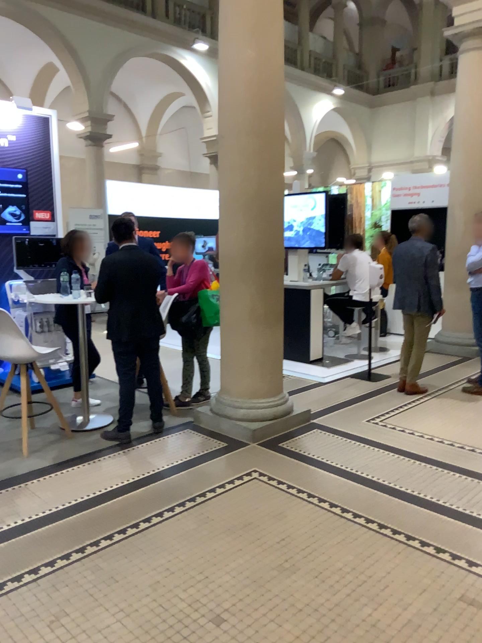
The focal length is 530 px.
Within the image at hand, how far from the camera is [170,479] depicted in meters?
3.41

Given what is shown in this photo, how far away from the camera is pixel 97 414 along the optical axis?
4.61 m

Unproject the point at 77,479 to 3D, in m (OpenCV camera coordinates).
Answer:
(-1.06, 1.03, 3.43)

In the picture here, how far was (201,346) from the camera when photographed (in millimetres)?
4859

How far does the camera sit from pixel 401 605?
2.25m

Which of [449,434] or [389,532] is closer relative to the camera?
[389,532]

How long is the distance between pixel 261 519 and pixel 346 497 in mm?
581

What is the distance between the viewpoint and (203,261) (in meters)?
4.87

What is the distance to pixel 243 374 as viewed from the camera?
424 centimetres

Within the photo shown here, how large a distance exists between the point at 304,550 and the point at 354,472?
98 centimetres

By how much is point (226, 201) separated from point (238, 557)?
2570 mm

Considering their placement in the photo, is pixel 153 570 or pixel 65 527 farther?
pixel 65 527

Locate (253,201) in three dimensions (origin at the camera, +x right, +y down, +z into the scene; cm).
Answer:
(9, -89, 401)

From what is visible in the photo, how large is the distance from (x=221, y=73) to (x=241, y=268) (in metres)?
1.47

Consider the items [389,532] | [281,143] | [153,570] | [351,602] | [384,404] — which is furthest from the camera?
[384,404]

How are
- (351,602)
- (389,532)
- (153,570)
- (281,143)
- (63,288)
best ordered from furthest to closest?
(63,288)
(281,143)
(389,532)
(153,570)
(351,602)

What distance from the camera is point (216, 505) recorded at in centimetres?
309

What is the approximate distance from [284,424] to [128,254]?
185cm

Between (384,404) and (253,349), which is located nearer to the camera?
(253,349)

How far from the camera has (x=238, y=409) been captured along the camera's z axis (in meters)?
4.34

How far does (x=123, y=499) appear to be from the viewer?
10.3 ft

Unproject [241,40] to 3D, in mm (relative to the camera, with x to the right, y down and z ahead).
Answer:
(-7, -2032, 3867)

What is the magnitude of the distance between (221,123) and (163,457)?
2.51m
